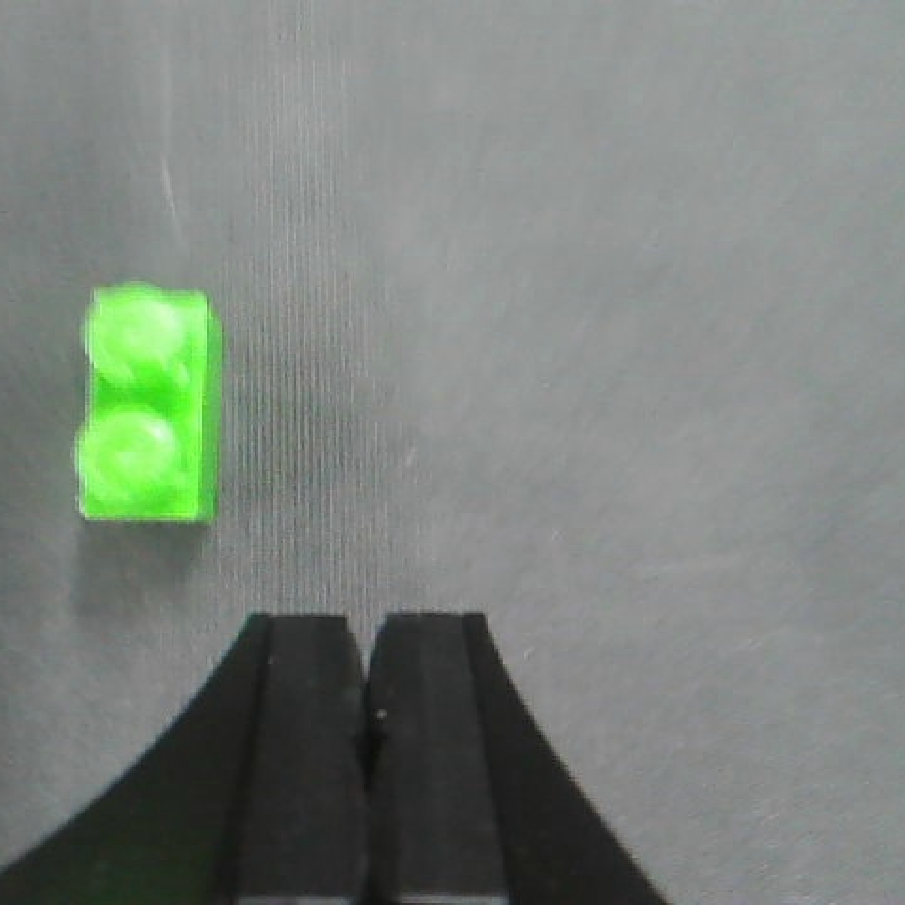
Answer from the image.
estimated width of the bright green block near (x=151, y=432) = 1.5 in
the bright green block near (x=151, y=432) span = 2.4 in
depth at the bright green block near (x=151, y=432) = 9.5 in
